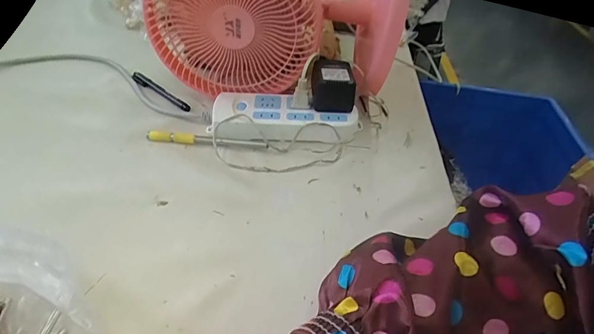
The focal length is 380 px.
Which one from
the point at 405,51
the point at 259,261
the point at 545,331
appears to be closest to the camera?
the point at 545,331

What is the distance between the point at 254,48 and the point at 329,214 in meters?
0.25

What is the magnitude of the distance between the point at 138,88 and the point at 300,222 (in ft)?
1.13

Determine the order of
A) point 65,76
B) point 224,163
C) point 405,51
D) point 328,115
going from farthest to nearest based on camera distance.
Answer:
point 405,51 > point 65,76 > point 328,115 > point 224,163

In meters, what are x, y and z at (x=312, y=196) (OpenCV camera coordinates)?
(0.017, 0.033, 0.416)

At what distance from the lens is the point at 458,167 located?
1.32 meters

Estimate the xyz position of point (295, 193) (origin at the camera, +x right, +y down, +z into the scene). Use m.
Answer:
(-0.002, 0.029, 0.416)

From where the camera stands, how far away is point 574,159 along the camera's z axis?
1.41 meters

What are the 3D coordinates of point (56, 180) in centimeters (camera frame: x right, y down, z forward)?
(-26.9, 1.6, 42.8)

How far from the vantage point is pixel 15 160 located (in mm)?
452

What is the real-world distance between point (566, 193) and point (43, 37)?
0.91 meters

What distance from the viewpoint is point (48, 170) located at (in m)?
0.44

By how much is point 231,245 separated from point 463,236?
0.20 m

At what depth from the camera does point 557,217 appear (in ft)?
0.87

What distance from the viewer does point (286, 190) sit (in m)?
0.42

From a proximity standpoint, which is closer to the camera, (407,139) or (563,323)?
(563,323)

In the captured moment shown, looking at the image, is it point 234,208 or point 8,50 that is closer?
point 234,208

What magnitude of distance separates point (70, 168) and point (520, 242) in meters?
0.46

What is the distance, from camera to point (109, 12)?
81.2 cm

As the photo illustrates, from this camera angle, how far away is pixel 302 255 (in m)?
0.36

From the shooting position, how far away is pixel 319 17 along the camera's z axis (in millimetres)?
484

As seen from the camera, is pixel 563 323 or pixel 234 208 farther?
pixel 234 208

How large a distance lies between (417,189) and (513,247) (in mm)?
159
